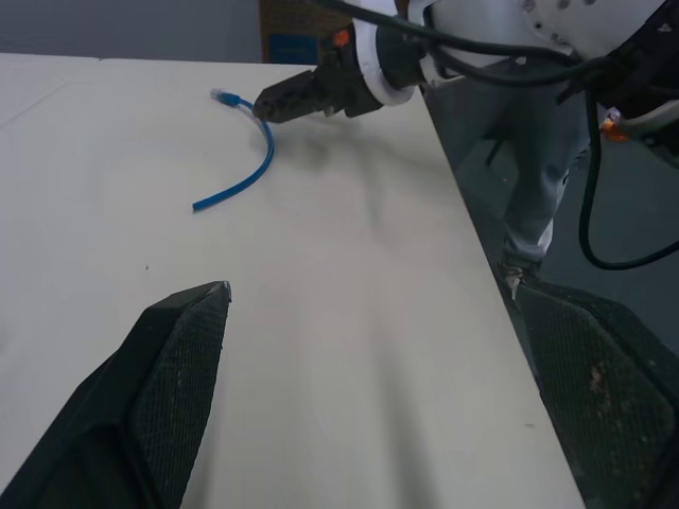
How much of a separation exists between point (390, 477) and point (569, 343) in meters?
0.109

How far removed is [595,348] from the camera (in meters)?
0.071

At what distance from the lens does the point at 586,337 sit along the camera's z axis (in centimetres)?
7.4

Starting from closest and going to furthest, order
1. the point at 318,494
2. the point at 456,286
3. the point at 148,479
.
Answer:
1. the point at 148,479
2. the point at 318,494
3. the point at 456,286

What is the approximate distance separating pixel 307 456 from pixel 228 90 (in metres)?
0.337

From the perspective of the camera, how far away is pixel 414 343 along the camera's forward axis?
20.6 cm

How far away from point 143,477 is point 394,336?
0.514 feet

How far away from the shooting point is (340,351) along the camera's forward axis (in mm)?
199

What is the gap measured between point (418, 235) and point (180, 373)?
210 mm

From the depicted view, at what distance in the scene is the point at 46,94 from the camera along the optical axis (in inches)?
14.96

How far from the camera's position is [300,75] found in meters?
0.284

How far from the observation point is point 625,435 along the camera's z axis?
65 mm

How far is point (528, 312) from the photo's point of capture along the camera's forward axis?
0.098m

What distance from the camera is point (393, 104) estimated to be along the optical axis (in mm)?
278

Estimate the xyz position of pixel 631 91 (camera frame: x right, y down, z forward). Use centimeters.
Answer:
(14.9, -8.4, 21.0)

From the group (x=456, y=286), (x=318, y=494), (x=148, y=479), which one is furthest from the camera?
(x=456, y=286)

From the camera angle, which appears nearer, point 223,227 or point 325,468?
point 325,468

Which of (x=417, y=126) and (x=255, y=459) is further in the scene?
(x=417, y=126)

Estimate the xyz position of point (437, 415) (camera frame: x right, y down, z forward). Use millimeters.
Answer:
(42, 68, 179)

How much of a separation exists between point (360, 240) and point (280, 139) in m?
0.131

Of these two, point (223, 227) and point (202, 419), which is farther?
point (223, 227)

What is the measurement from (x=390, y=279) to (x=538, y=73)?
5.35 inches

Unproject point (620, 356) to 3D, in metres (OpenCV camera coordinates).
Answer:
(0.045, 0.016, 0.066)
